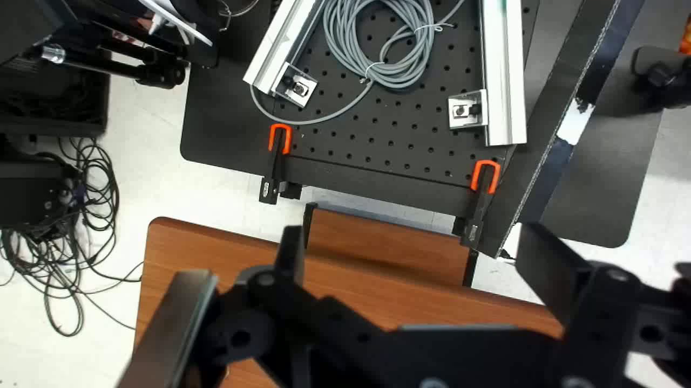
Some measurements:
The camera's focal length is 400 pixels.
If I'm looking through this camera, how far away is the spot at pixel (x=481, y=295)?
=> approximately 48.0 cm
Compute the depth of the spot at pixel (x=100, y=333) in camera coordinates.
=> approximately 176.5 cm
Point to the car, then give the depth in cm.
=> not in frame
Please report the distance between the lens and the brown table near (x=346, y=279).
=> approximately 50.5 cm
